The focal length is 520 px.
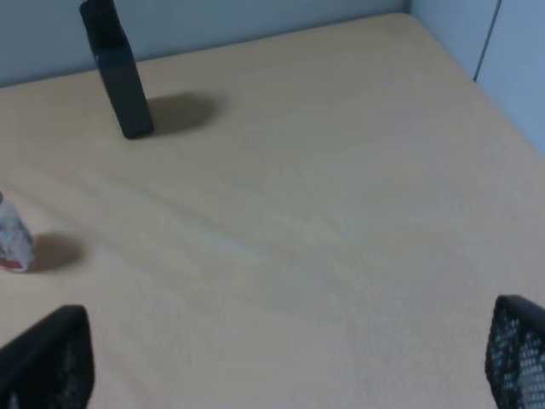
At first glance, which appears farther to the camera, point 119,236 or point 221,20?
point 221,20

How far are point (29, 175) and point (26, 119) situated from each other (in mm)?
96

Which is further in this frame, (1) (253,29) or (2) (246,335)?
(1) (253,29)

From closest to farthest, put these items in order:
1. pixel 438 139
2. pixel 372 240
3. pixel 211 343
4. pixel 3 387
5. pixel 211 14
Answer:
pixel 3 387, pixel 211 343, pixel 372 240, pixel 438 139, pixel 211 14

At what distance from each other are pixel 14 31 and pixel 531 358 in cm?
66.7

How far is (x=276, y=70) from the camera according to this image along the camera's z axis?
26.16 inches

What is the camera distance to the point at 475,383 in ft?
1.273

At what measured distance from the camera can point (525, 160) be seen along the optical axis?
1.798 feet

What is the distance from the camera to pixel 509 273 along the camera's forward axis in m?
0.453

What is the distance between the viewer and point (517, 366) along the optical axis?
9.8 centimetres

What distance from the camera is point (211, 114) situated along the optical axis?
606mm

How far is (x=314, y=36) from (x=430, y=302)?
1.408ft

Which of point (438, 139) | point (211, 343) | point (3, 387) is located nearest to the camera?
point (3, 387)

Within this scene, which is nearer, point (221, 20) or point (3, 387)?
point (3, 387)

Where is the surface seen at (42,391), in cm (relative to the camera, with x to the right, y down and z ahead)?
(-3.8, 3.0, 8.5)

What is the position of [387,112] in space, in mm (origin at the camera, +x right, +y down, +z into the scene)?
(131, -108, 605)

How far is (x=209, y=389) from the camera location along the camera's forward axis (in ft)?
1.268

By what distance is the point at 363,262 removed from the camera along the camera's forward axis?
46.2 cm

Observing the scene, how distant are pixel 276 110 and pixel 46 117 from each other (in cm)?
26.6

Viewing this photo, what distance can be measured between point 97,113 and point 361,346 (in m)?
0.403

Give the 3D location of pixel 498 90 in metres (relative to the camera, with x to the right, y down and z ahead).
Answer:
(0.259, -0.132, 0.606)

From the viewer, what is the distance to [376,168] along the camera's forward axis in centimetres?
54.3

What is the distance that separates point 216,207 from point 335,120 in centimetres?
18.3
